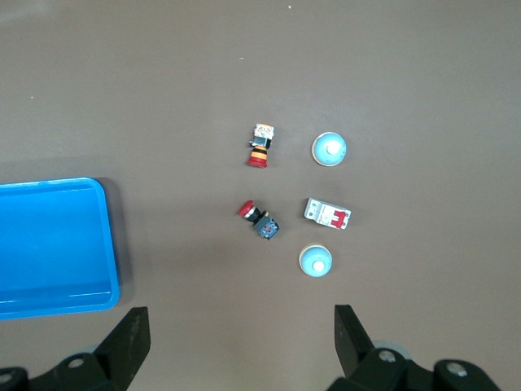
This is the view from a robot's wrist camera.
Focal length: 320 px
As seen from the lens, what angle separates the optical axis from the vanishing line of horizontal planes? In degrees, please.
83 deg

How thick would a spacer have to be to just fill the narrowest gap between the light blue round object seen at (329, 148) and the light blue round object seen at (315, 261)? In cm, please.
15.7 centimeters

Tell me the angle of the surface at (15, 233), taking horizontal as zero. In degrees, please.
1 deg

